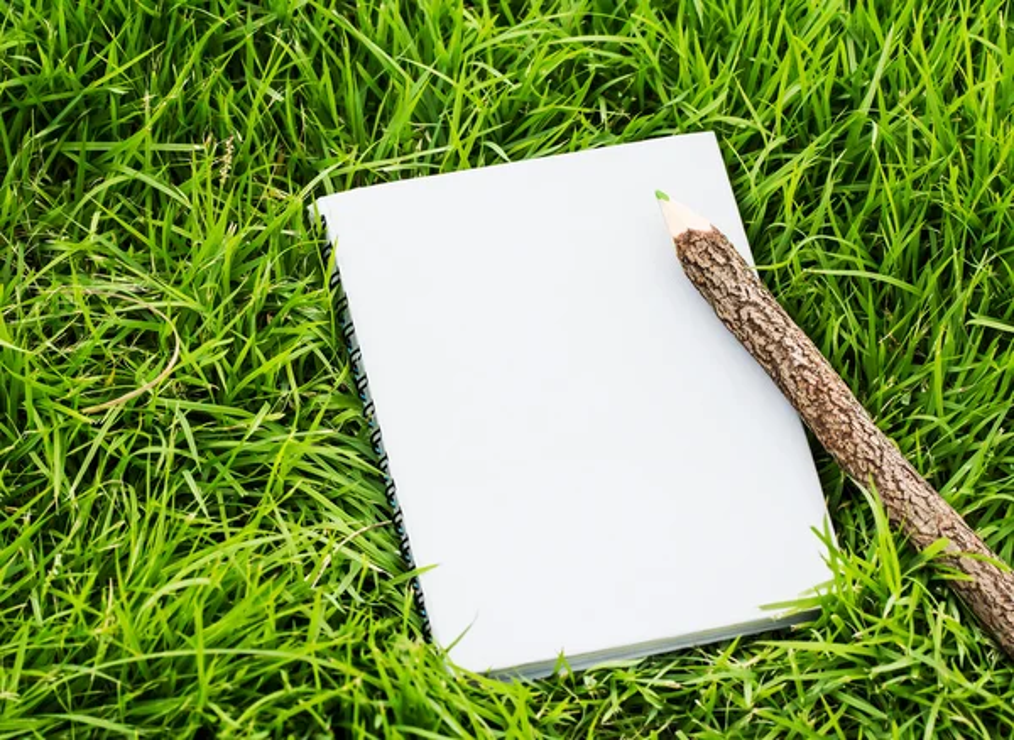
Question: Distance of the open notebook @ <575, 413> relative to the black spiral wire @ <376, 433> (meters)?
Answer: 0.076 meters

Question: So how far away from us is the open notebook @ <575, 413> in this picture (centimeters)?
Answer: 75.3 centimeters

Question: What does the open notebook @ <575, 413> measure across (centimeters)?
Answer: 14.2 centimeters

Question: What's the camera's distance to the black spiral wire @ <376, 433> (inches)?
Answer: 29.4 inches

